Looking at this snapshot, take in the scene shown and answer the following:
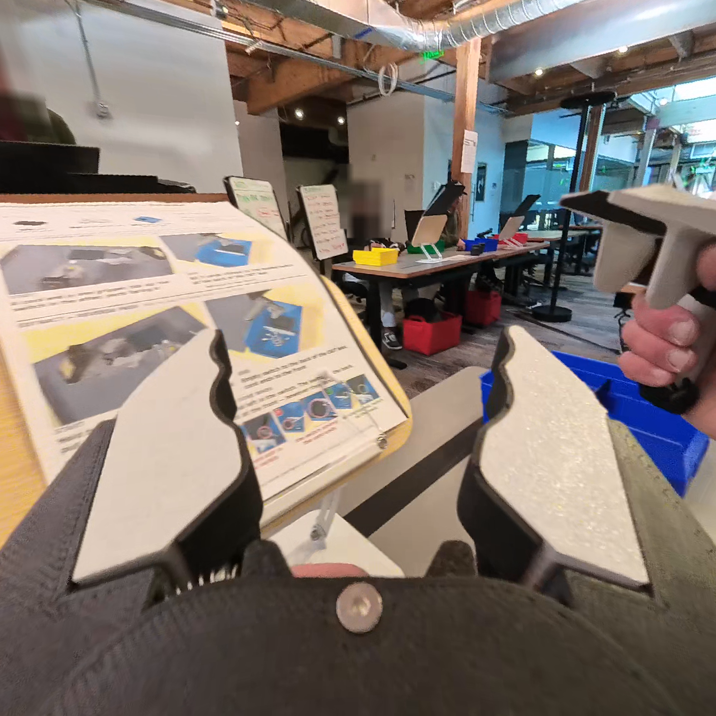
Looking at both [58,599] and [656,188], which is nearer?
[58,599]

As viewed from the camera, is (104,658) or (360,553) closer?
(104,658)

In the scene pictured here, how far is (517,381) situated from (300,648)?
7.6 centimetres

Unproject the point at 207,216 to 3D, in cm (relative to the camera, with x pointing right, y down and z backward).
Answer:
(-19.9, -18.9, -48.6)

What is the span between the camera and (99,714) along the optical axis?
4.1 cm

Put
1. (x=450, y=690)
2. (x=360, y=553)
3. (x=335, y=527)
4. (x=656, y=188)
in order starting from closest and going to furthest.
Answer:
1. (x=450, y=690)
2. (x=656, y=188)
3. (x=360, y=553)
4. (x=335, y=527)

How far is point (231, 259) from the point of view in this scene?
405 mm

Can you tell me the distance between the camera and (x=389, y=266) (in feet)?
8.60

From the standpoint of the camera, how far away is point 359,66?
194.02 inches

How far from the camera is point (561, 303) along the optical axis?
430.6 centimetres

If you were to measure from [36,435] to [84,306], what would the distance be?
108 mm

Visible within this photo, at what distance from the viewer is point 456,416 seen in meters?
0.71

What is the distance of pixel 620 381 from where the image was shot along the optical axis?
2.115 ft

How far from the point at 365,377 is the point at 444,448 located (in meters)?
0.29

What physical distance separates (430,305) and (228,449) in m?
3.04

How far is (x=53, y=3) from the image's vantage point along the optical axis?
3044 millimetres

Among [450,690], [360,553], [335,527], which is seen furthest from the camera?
[335,527]

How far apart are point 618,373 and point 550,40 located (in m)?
4.55

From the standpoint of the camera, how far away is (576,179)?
3262 mm

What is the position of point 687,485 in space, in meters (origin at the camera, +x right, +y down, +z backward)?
(0.422, 0.162, -0.464)

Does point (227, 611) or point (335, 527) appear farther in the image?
point (335, 527)

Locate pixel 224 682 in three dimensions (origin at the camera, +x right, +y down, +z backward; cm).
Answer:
(-1.5, 3.8, -4.3)

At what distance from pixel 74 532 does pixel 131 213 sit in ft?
1.58
